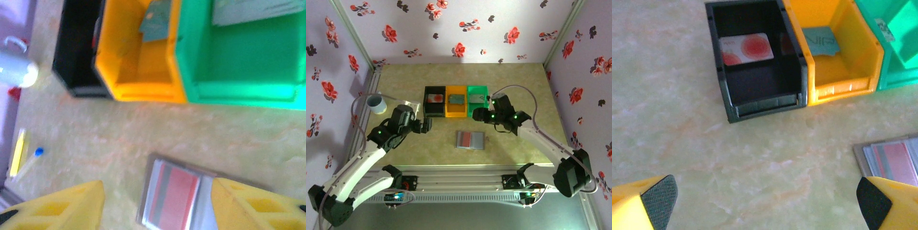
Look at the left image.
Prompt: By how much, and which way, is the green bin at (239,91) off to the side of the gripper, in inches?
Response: Right 3.3 inches.

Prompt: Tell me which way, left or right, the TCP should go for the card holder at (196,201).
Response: Right.

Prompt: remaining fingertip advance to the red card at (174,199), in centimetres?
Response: About 10.5 centimetres.

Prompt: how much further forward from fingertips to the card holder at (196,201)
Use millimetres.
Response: About 92 millimetres.

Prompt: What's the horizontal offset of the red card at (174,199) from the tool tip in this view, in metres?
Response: Right 0.025 metres.

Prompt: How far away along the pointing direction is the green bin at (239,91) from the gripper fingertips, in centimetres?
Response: About 11.0 centimetres.

